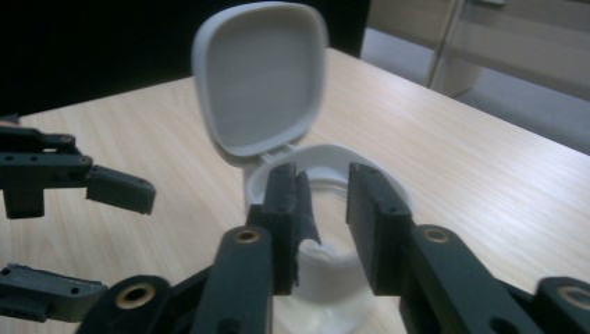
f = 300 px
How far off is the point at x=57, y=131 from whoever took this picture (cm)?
Approx. 36.7 cm
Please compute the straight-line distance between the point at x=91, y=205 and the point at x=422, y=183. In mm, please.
Approx. 324 mm
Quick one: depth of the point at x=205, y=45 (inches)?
Approx. 5.1 in
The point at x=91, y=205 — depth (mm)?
Approx. 277 mm
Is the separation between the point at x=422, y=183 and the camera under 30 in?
Yes
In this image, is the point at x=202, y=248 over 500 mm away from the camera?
No
